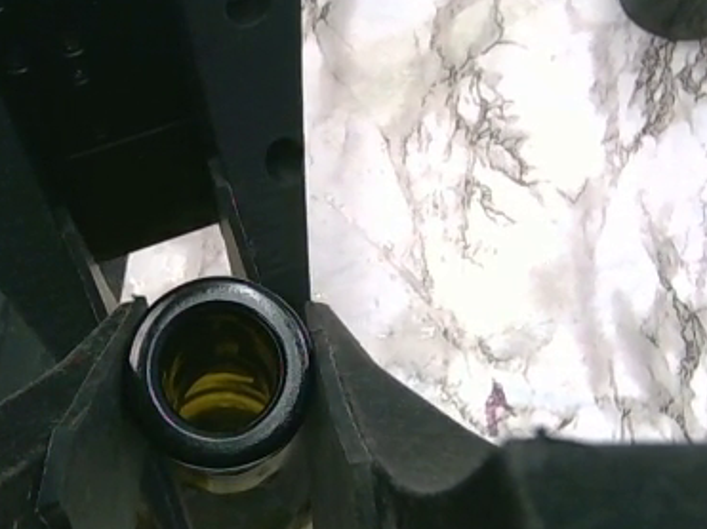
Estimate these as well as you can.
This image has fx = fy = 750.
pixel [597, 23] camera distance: 0.468 m.
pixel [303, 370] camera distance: 0.114 m.
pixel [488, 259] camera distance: 0.424 m.
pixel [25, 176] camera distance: 0.125 m.
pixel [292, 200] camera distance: 0.149 m.
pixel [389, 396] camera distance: 0.096 m.
